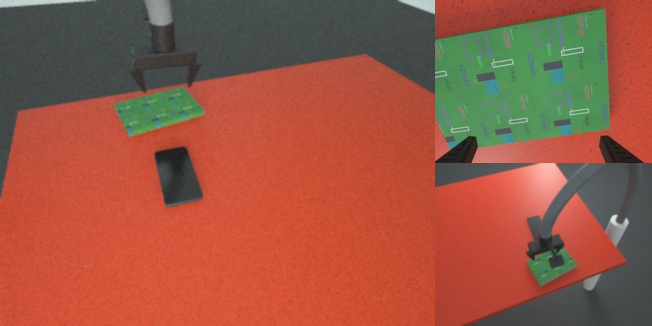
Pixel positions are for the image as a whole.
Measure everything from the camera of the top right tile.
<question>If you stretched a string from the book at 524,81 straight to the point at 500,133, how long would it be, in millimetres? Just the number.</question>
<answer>74</answer>
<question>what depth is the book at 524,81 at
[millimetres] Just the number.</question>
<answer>192</answer>
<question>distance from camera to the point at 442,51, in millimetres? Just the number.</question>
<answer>179</answer>
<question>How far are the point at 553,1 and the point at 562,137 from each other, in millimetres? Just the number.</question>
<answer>160</answer>
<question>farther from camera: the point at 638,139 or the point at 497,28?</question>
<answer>point at 638,139</answer>
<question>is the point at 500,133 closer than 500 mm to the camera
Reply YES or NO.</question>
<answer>YES</answer>
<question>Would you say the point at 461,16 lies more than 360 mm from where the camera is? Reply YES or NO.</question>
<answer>NO</answer>
